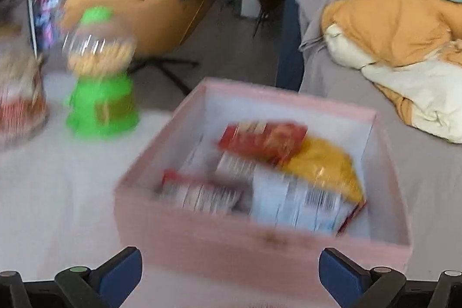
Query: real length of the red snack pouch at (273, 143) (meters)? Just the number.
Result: 0.079
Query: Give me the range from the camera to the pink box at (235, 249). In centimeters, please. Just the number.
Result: 20.1
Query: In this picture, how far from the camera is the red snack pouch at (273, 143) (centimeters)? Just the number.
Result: 29.8
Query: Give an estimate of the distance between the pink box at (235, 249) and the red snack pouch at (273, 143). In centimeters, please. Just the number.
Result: 12.9
